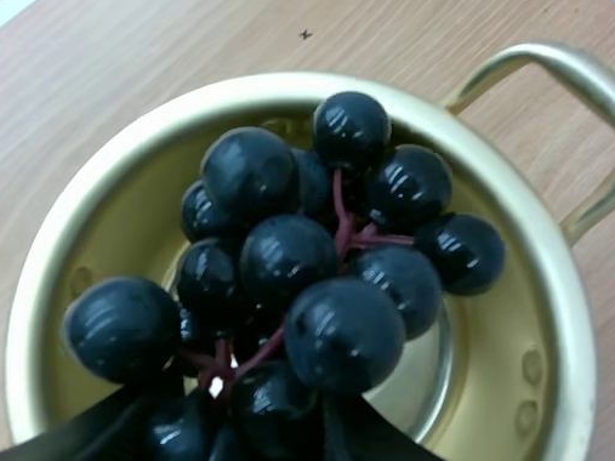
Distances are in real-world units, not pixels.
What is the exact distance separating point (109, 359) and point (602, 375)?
0.628ft

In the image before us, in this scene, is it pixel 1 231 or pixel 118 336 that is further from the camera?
pixel 1 231

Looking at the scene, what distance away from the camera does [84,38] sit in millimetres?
225

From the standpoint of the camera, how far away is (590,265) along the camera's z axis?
198 millimetres

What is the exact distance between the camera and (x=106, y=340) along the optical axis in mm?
88

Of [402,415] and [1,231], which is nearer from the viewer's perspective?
[402,415]

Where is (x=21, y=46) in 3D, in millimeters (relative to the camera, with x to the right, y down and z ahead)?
(-137, -88, 225)

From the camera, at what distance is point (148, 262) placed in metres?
0.17

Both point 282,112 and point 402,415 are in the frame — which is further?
point 402,415

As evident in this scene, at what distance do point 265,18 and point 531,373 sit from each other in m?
0.19

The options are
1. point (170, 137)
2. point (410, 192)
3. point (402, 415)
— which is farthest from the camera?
point (402, 415)

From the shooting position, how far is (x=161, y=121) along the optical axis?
0.14 m

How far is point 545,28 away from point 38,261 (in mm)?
225

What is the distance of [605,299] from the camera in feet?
0.64

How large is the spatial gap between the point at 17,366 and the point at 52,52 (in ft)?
0.53

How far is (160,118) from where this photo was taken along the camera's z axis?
5.47 inches

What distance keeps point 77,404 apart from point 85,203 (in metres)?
0.06

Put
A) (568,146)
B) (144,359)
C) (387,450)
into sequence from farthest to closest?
1. (568,146)
2. (144,359)
3. (387,450)

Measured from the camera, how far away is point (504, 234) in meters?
0.13

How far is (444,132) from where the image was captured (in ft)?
0.42

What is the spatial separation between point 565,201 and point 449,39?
89mm

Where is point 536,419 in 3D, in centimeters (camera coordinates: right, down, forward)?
(6.2, 5.1, 12.4)

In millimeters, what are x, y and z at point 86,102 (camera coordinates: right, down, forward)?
(-103, -60, 220)
